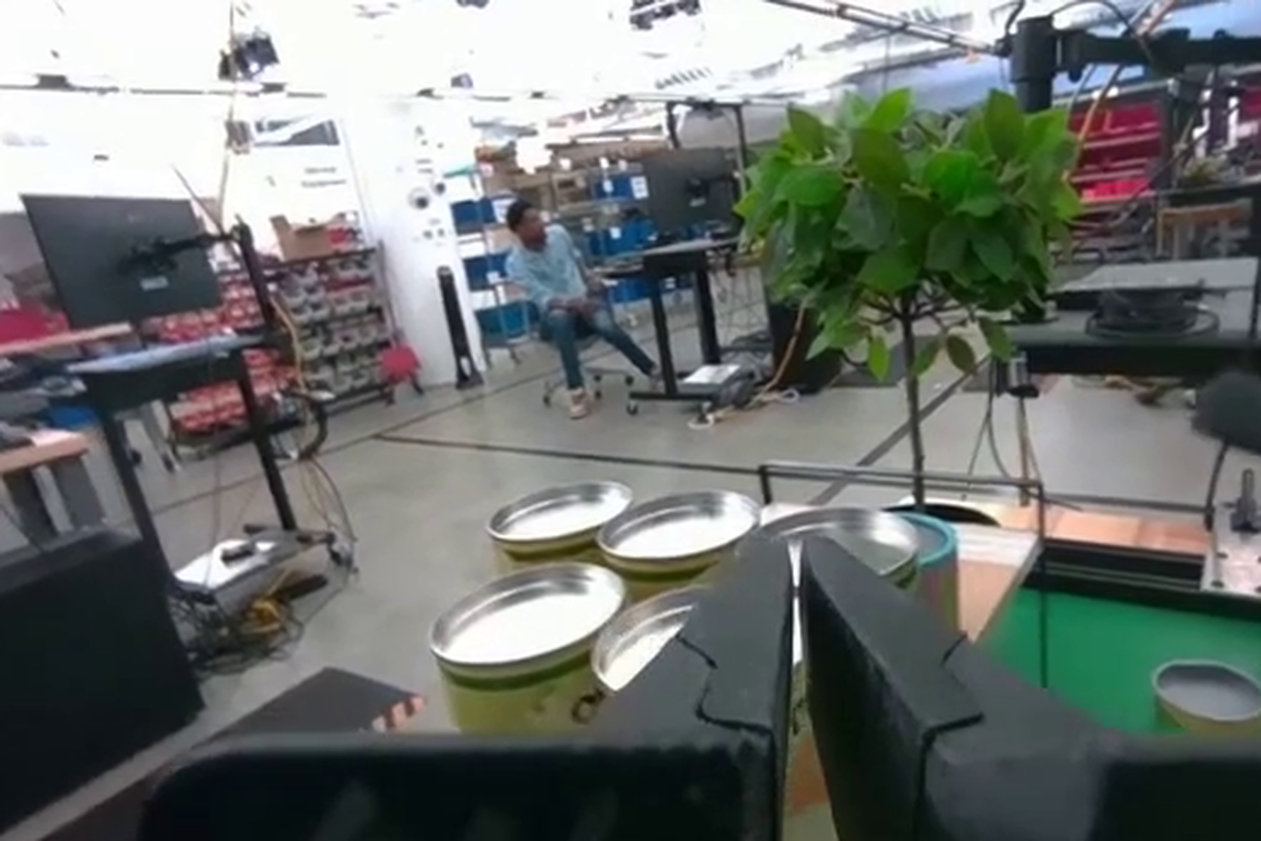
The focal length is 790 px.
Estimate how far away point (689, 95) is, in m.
5.142
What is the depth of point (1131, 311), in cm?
97.8
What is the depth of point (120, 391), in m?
2.588
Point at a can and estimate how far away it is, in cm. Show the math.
Position in the image: (512, 641)
Edges: (432, 648), (592, 648)
Size in the image = 592 - 432 = 160 px
Actual size ≈ 5.2 cm
Distance from the camera = focal length * actual size / size in the image = 790 * 5.2 / 160 = 25.7 cm
